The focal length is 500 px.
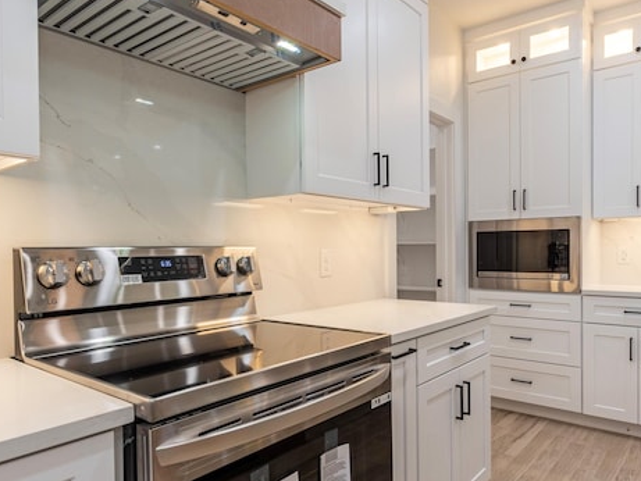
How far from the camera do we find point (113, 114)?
1516mm

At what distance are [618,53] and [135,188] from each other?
126 inches

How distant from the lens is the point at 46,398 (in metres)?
0.93

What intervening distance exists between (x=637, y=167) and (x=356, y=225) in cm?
198

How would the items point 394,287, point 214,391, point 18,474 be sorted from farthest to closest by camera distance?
point 394,287
point 214,391
point 18,474

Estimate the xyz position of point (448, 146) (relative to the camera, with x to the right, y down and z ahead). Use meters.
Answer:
(0.93, -0.68, 3.60)

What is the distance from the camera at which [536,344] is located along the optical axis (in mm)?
3253

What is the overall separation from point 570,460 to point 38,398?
2.69 m

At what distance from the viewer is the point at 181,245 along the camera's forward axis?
5.45ft

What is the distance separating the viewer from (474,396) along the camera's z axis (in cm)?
203

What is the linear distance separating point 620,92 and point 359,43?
2.21m

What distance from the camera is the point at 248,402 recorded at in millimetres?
1041

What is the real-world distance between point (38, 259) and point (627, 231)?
3.56 metres

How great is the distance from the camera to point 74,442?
2.70 feet

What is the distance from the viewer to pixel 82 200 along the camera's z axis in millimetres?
1435

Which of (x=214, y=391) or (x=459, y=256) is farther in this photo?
(x=459, y=256)

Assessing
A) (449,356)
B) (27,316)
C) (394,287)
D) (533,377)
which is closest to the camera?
(27,316)

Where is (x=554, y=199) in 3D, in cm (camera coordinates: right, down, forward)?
(154, -27, 324)

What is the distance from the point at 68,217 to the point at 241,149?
68cm

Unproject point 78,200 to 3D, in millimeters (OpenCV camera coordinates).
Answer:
(-679, -110, 1427)

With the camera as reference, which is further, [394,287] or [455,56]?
[455,56]

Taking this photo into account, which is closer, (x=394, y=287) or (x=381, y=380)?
(x=381, y=380)

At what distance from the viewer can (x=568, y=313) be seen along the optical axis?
10.2 feet
